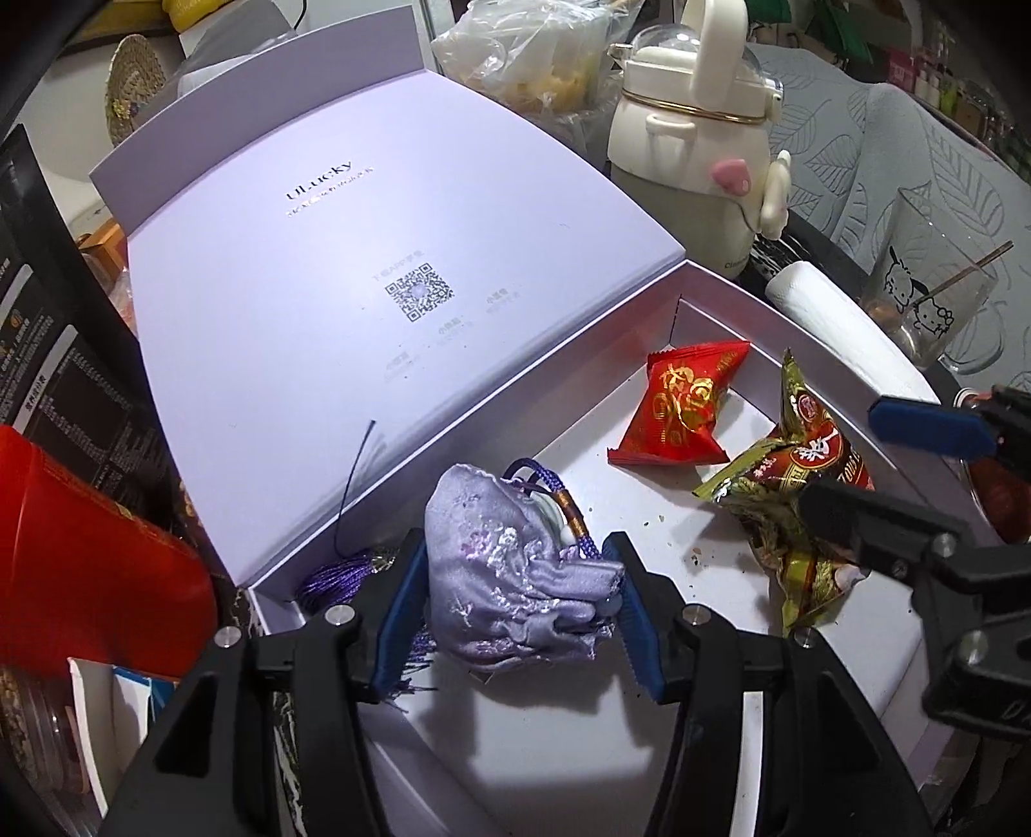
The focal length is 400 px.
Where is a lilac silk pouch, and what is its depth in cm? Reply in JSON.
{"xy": [510, 580], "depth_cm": 8.3}
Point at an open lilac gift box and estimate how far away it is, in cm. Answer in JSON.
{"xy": [568, 760], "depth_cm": 10.8}
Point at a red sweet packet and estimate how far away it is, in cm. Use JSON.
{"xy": [684, 406], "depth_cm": 14.0}
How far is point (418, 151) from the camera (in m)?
0.148
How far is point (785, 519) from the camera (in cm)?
10.8
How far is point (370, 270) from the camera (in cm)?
13.0
